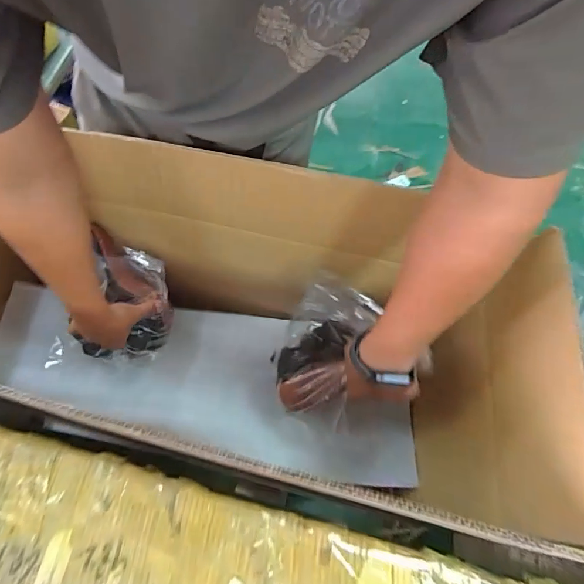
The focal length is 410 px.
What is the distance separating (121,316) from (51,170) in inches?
11.12

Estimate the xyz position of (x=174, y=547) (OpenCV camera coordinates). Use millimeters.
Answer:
(-127, 254, 450)

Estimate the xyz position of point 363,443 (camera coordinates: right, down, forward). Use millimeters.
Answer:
(101, 234, 751)

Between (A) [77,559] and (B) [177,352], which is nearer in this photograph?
(A) [77,559]

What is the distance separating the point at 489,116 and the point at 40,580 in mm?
576

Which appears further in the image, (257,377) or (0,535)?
(257,377)

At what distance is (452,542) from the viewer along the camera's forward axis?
1.24 metres

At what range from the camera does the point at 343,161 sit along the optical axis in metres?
1.72

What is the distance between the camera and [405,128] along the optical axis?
1.66 m

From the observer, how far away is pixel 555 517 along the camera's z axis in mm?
451

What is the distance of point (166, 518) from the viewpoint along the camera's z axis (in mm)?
456

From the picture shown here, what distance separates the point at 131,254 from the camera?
0.68m

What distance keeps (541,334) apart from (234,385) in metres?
0.50

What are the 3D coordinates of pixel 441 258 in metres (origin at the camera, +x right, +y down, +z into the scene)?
(0.128, -0.036, 0.405)

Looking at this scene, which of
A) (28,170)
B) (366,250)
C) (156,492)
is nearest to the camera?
(28,170)

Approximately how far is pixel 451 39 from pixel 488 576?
1.623 feet

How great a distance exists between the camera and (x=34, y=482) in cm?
44.3

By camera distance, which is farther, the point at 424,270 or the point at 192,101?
the point at 424,270

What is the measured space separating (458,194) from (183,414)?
1.969ft

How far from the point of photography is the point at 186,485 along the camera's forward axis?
47.1 cm

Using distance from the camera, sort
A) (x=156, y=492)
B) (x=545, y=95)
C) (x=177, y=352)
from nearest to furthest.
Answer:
(x=545, y=95), (x=156, y=492), (x=177, y=352)

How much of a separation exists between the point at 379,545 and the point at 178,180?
48.0cm

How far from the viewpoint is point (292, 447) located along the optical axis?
30.67 inches
